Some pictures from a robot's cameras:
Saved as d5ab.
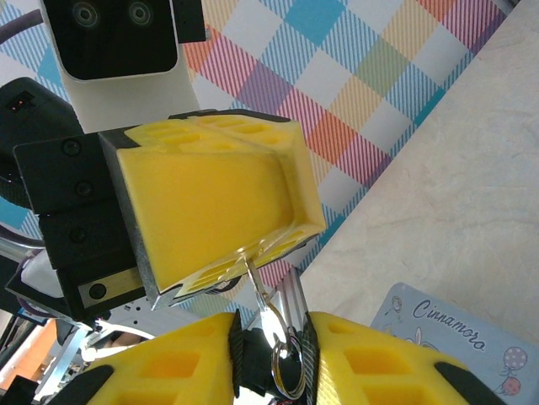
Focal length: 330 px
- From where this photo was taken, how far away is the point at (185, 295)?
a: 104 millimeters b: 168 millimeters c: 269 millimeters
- a
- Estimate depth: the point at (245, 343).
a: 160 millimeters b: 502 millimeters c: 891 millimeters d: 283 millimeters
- b
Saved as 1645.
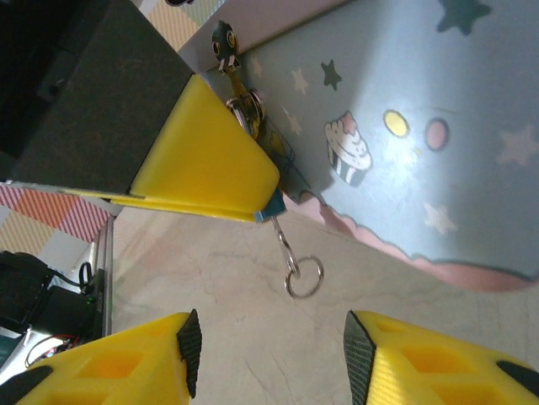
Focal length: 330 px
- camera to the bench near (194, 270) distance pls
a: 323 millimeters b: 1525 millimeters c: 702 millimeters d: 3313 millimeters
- a
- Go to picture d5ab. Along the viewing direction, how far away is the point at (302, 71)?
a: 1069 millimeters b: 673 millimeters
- b
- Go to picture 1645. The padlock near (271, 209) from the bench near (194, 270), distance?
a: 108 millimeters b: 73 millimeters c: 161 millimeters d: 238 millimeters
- d
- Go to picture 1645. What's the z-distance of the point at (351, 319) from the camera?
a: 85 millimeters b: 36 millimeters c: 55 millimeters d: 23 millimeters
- a
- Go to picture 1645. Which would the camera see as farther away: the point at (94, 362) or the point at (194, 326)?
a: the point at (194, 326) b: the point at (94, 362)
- a
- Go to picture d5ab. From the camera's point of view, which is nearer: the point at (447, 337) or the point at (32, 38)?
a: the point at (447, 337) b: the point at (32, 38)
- a
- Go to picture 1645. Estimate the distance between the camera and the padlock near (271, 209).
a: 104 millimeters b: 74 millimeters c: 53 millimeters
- a
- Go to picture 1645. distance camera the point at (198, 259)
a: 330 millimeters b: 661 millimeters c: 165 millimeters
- a
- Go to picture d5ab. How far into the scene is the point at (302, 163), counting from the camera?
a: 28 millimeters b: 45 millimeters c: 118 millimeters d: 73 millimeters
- d
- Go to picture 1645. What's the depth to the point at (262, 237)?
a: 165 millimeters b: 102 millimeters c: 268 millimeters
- c
